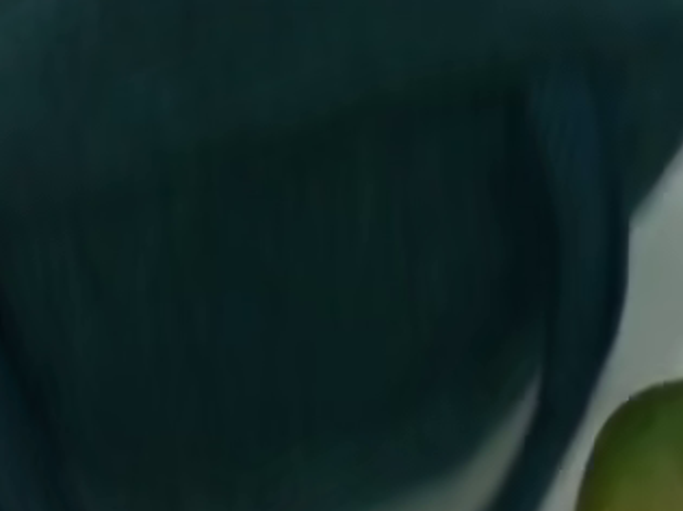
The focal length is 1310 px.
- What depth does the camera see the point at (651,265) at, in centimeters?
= 42.3
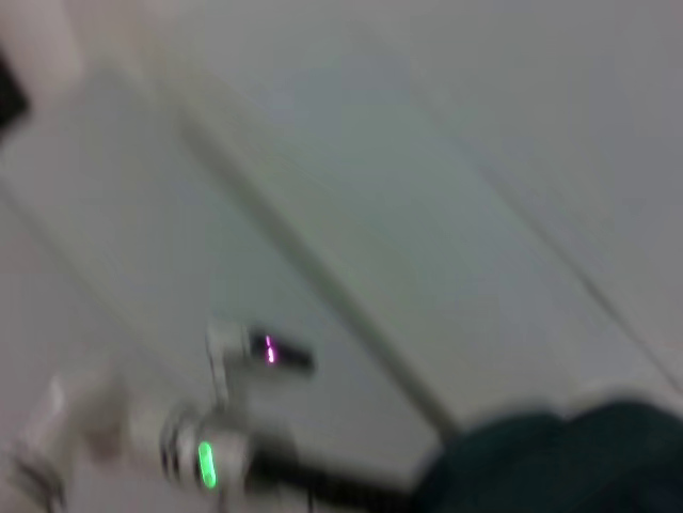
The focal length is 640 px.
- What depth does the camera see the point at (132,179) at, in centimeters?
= 127.1
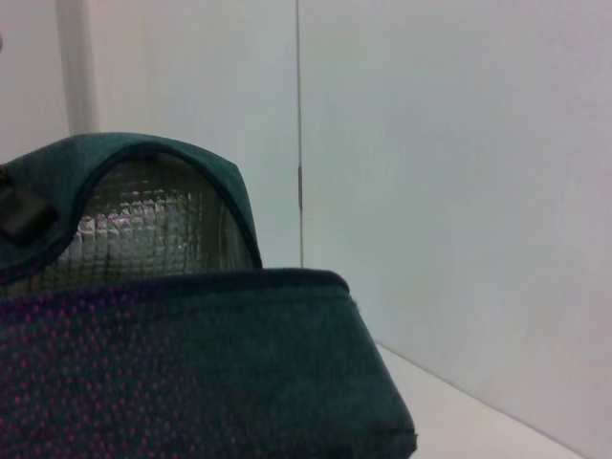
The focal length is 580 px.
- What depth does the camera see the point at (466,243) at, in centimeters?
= 41.7
